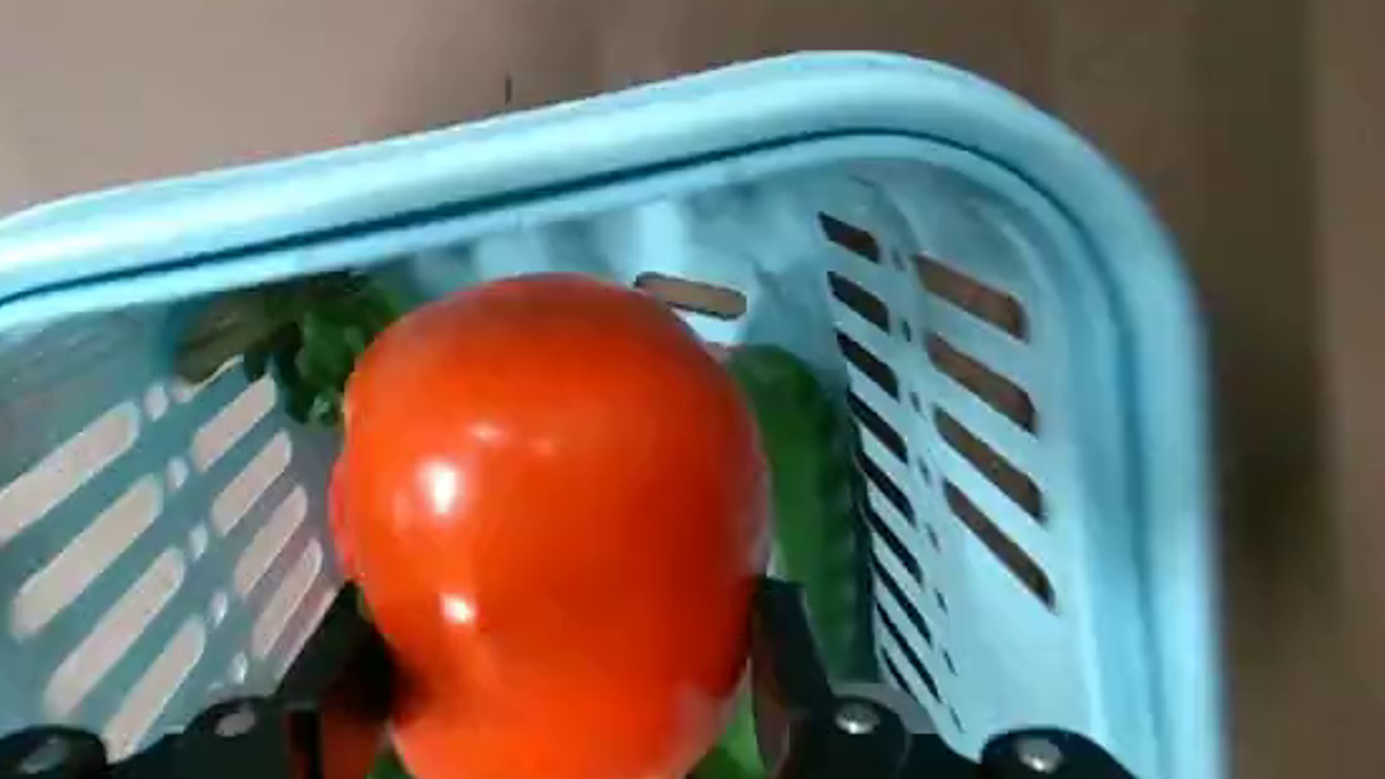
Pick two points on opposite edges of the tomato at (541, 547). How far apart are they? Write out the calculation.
Real size ≈ 6.5 cm
Edges: (338, 547), (765, 547)
Apparent size = 765 - 338 = 427 px
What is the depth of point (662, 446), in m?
0.139
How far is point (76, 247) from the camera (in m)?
0.124
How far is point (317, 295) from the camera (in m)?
0.247
